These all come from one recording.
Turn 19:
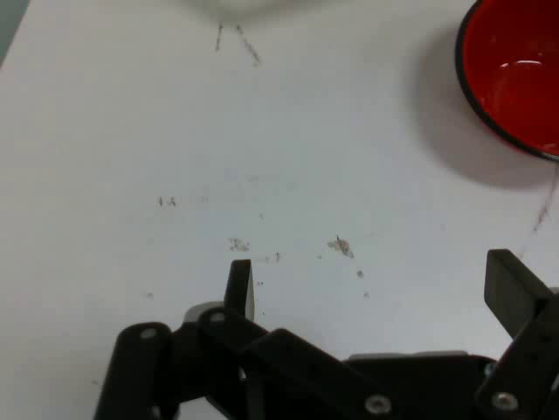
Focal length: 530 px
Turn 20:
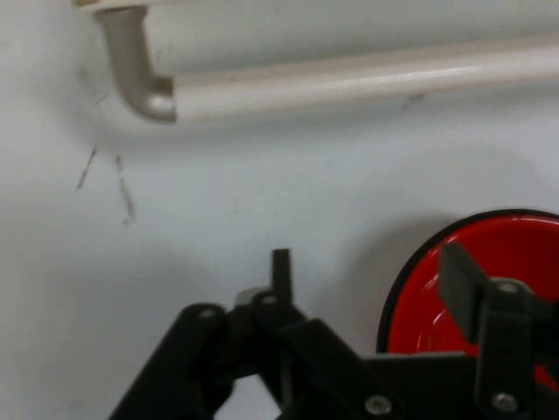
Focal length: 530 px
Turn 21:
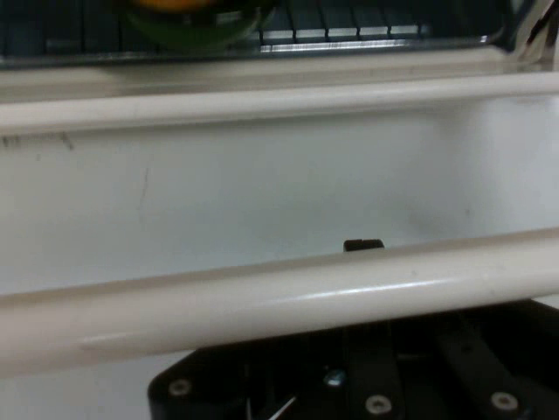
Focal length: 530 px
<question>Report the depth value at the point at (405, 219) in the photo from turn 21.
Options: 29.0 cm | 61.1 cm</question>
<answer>29.0 cm</answer>
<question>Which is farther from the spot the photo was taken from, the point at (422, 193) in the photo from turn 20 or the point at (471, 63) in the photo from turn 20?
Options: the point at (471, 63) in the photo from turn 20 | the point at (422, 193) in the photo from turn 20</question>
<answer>the point at (422, 193) in the photo from turn 20</answer>
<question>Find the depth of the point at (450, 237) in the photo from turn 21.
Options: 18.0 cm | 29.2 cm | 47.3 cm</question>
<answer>29.2 cm</answer>
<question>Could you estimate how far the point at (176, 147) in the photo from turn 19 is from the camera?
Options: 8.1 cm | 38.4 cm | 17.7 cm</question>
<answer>38.4 cm</answer>
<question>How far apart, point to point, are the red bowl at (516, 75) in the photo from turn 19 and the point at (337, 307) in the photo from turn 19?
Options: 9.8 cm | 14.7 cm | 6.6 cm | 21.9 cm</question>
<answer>21.9 cm</answer>
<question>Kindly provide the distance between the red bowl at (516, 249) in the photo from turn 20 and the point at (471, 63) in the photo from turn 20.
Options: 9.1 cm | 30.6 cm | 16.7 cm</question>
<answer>9.1 cm</answer>
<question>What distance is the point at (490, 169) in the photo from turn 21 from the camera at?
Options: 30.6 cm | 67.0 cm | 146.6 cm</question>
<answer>30.6 cm</answer>
